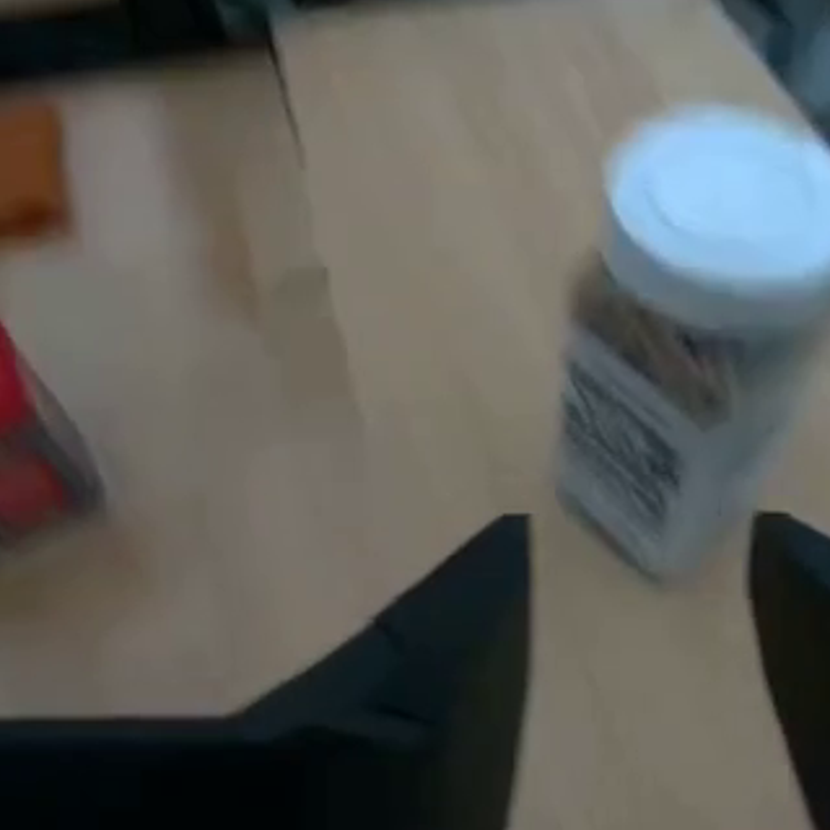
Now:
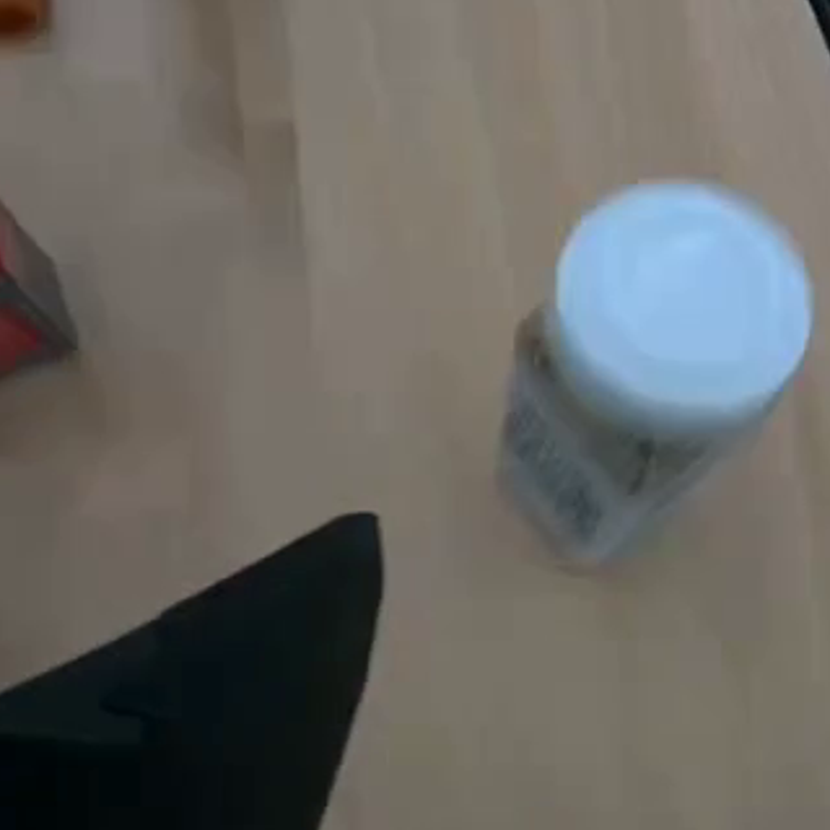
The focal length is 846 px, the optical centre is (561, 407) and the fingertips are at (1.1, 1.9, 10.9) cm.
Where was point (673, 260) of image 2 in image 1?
[715, 168]
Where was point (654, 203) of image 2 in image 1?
[687, 128]
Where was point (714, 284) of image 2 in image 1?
[756, 181]
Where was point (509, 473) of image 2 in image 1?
[569, 483]
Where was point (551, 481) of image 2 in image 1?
[619, 449]
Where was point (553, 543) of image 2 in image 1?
[626, 552]
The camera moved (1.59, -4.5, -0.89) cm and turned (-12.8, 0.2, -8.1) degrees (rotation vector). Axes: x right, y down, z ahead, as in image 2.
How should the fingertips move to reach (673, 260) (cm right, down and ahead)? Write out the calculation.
In image 1: (715, 168)
Lens distortion: small
With the camera's turn undone = (715, 168) rotated by (12.8, -0.2, 8.1) degrees = (775, -25)
Shift in y = -25 - 260 = -285 px
Pixels from centre = -25 - 407 = -432 px
Depth = (focal length * move down - pixels from centre * move ahead) / shift = (846 * (-4.5) - (-432) * (-0.89)) / (-285) = (-3807 - 384.48) / (-285) = -4191.48 / (-285) = 14.7 cm
Right of the camera = (x - centre x) * depth / focal length = (673 - 561) * 14.7 / 846 = 1.9 cm
Down from the camera = (y - centre y) * depth / focal length = (260 - 407) * 14.7 / 846 = -2.6 cm
From the fingertips = (right, down, depth) - fingertips = (1.9, -2.6, 14.7) - (1.1, 1.9, 10.9) = (0.8, -4.5, 3.8) cm
If I closed now, would that point be between the fingertips? no
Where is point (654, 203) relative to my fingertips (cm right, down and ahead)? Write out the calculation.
In image 1: (687, 128)
Lens distortion: small
With the camera's turn undone = (687, 128) rotated by (12.8, -0.2, 8.1) degrees = (753, -78)
Shift in y = -78 - 203 = -281 px
Pixels from centre = -78 - 407 = -485 px
Depth = (focal length * move down - pixels from centre * move ahead) / shift = (846 * (-4.5) - (-485) * (-0.89)) / (-281) = (-3807 - 431.65) / (-281) = -4238.65 / (-281) = 15.1 cm
Right of the camera = (x - centre x) * depth / focal length = (654 - 561) * 15.1 / 846 = 1.7 cm
Down from the camera = (y - centre y) * depth / focal length = (203 - 407) * 15.1 / 846 = -3.6 cm
From the fingertips = (right, down, depth) - fingertips = (1.7, -3.6, 15.1) - (1.1, 1.9, 10.9) = (0.6, -5.5, 4.2) cm
If I closed now, would that point be between the fingertips? no
